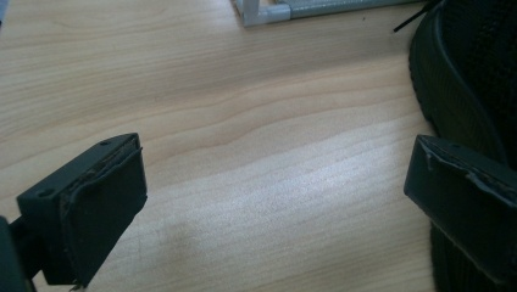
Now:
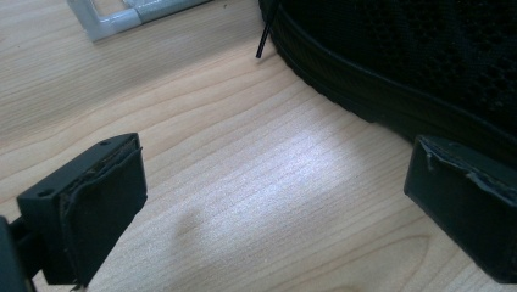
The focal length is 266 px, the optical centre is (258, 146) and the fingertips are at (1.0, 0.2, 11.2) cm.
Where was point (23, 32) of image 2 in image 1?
[182, 6]
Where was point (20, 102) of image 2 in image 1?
[183, 68]
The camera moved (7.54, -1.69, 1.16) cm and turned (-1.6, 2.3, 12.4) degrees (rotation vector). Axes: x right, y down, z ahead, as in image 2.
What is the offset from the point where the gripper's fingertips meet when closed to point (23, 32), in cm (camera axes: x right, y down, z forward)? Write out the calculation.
Match in image 1: (182, 6)
Lens distortion: small
With the camera's turn undone = (182, 6) rotated by (1.6, -2.3, -12.4) degrees = (139, 16)
Parallax in x = 139 − 23 = 116 px
Pixels from centre = 139 − 258 = -119 px
Depth = (focal length × move right − pixels from centre × move ahead) ÷ parallax = (266 × 7.54 − (-119) × 1.16) ÷ 116 = (2005.64 − (-138.04)) ÷ 116 = 2143.68 ÷ 116 = 18.5 cm
Right of the camera ≈ -16.5 cm
Down from the camera ≈ -8.0 cm
Offset = (right, down, depth) − fingertips = (-16.5, -8.0, 18.5) − (1.0, 0.2, 11.2) = (-17.5, -8.2, 7.3) cm
Would the fingertips close on that exact spot? no
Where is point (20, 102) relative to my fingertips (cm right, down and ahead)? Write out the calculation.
Match in image 1: (183, 68)
Lens distortion: small
With the camera's turn undone = (183, 68) rotated by (1.6, -2.3, -12.4) degrees = (155, 78)
Parallax in x = 155 − 20 = 135 px
Pixels from centre = 155 − 258 = -103 px
Depth = (focal length × move right − pixels from centre × move ahead) ÷ parallax = (266 × 7.54 − (-103) × 1.16) ÷ 135 = (2005.64 − (-119.48)) ÷ 135 = 2125.12 ÷ 135 = 15.7 cm
Right of the camera ≈ -14.3 cm
Down from the camera ≈ -2.6 cm
Offset = (right, down, depth) − fingertips = (-14.3, -2.6, 15.7) − (1.0, 0.2, 11.2) = (-15.3, -2.8, 4.5) cm
Would the fingertips close on that exact spot? no
